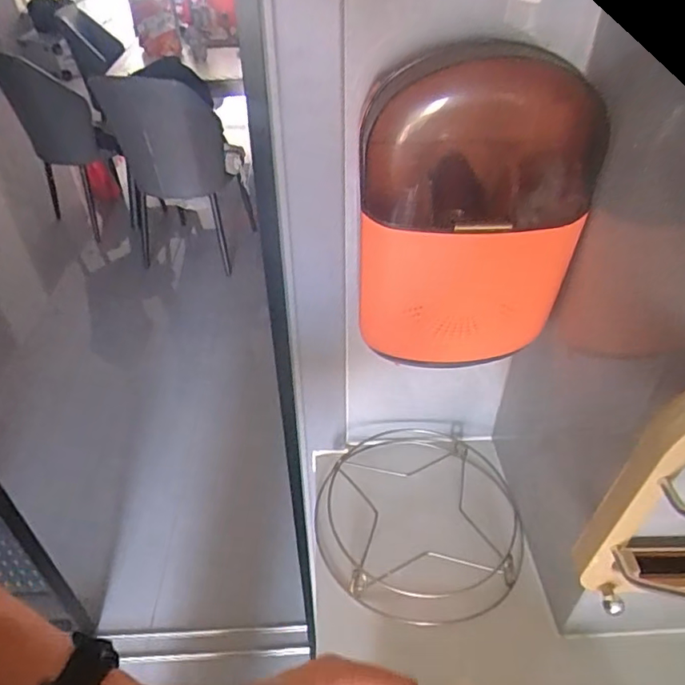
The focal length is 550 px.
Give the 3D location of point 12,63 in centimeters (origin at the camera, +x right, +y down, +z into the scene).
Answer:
(-135.1, -114.1, 223.5)

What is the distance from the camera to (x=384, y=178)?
521 mm

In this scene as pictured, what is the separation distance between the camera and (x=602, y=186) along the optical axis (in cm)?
45.1

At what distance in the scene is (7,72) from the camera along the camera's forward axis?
2.24 m

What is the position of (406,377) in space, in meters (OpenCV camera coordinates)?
(0.082, 0.045, 0.701)

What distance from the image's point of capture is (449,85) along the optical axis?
41.0cm

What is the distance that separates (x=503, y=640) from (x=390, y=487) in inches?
8.97

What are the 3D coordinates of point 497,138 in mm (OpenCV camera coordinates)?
(137, -181, 484)

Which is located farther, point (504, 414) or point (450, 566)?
point (504, 414)

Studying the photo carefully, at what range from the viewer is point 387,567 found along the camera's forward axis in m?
0.62

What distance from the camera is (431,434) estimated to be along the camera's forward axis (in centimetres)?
76.9

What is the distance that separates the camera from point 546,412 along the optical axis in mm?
715

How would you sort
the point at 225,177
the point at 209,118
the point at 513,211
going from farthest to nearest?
1. the point at 225,177
2. the point at 209,118
3. the point at 513,211

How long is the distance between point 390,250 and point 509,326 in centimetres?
15.6

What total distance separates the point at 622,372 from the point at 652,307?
99mm

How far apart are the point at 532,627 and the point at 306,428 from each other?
36.8cm

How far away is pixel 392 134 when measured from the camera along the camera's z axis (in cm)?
45.9

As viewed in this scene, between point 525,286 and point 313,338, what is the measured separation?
0.877ft

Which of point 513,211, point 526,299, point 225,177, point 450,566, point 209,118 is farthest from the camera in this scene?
point 225,177

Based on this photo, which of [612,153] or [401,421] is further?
[401,421]

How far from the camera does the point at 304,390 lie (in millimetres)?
706

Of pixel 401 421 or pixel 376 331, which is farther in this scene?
pixel 401 421

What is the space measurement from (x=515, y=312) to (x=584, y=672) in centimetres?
44.8
